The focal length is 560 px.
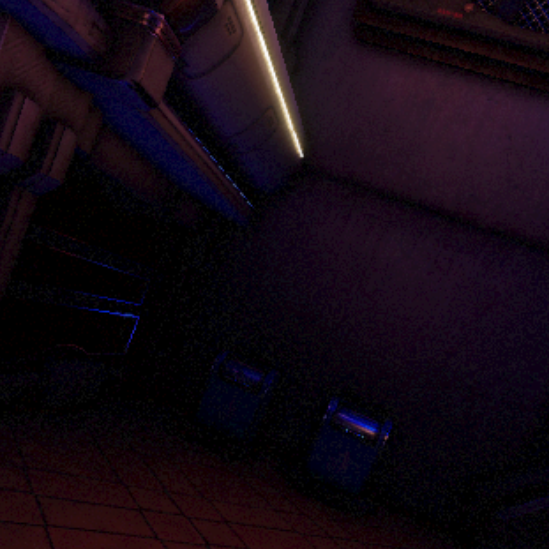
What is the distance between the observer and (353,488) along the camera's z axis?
701cm

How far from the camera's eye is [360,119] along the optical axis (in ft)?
28.9

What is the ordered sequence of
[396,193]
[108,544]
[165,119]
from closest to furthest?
[108,544] → [165,119] → [396,193]

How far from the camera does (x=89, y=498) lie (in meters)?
4.12

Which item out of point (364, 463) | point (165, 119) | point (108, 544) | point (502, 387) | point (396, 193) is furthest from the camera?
point (396, 193)

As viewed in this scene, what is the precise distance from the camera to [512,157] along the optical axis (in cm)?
839

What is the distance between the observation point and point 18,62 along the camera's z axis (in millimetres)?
3734

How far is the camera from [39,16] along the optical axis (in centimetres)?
341

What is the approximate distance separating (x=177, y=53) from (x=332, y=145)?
4.86 meters

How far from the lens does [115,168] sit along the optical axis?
5.95m

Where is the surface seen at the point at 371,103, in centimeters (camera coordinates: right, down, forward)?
(134, -237, 883)

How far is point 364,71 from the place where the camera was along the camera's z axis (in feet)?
29.2

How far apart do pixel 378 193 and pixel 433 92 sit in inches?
60.0

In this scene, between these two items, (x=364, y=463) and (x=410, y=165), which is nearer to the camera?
(x=364, y=463)

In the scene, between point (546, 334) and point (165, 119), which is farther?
point (546, 334)

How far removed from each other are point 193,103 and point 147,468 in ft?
11.6

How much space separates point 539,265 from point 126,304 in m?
5.60

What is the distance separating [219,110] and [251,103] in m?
0.39

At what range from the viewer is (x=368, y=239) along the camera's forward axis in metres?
8.55

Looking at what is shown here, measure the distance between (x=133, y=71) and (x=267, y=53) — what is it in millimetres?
2400

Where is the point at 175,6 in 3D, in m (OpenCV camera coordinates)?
(-0.66, -1.68, 3.92)

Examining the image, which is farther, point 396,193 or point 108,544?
point 396,193

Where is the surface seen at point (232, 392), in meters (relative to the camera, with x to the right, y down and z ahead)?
(-0.59, 1.62, 7.43)
